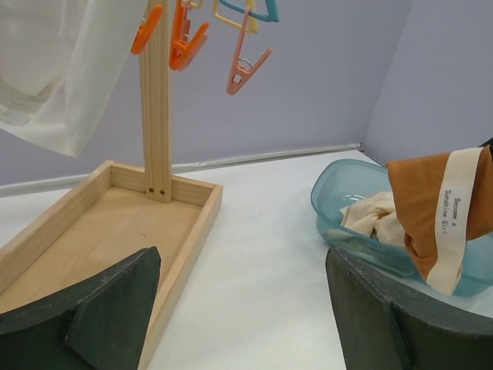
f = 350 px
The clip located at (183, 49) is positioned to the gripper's left.
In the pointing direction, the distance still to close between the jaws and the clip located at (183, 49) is 26.6 cm.
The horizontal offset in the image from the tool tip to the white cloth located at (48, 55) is 14.5 cm left.
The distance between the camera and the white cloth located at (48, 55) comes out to 25.2 cm.
